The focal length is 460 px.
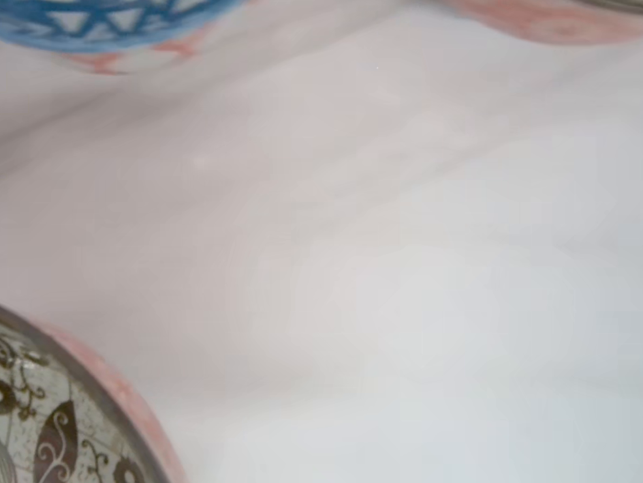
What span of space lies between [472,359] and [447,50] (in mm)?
96

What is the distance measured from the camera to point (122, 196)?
146 mm

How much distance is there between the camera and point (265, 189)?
0.156 metres

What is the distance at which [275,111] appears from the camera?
160mm

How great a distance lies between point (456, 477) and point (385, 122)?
10.9cm

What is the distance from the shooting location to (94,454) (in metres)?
0.110

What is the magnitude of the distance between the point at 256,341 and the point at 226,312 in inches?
0.52

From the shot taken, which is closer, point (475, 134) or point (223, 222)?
point (223, 222)

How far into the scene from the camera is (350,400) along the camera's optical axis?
0.502ft

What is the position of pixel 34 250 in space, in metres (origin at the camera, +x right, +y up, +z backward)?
(-0.097, -0.002, -0.137)

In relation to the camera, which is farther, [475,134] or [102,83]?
[475,134]

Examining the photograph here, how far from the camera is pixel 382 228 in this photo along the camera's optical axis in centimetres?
16.2

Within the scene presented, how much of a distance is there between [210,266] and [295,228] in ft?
0.101

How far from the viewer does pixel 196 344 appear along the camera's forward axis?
14.5 cm

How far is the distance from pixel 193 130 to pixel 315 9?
5.7 cm

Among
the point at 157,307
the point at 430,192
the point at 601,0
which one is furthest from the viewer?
the point at 430,192

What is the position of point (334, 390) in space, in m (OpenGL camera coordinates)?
(0.003, -0.045, -0.152)

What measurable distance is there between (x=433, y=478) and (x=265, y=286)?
77mm

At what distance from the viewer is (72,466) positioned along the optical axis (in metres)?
0.109

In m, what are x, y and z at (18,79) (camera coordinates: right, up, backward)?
(-0.106, 0.054, -0.143)

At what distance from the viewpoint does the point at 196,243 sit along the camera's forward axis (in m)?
0.149

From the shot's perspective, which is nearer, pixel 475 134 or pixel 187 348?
pixel 187 348

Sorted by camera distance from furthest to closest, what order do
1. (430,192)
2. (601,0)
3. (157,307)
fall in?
(430,192), (157,307), (601,0)
